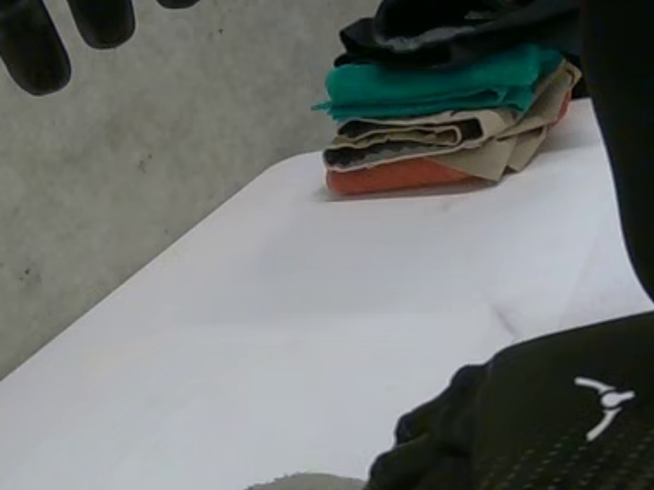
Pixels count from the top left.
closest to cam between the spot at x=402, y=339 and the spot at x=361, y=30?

the spot at x=402, y=339

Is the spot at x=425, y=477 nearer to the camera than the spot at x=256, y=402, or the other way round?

the spot at x=425, y=477

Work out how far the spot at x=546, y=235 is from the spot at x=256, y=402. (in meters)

0.253 m

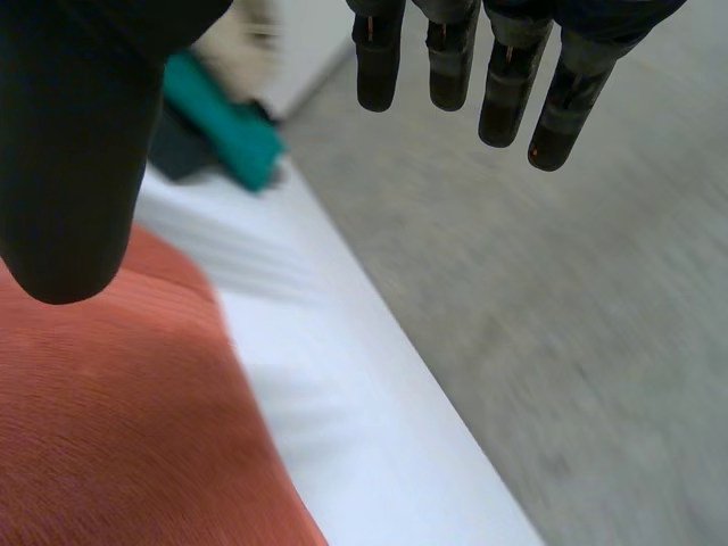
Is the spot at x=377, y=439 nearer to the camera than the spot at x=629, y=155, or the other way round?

the spot at x=377, y=439

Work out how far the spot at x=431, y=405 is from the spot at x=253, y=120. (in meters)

0.436 m

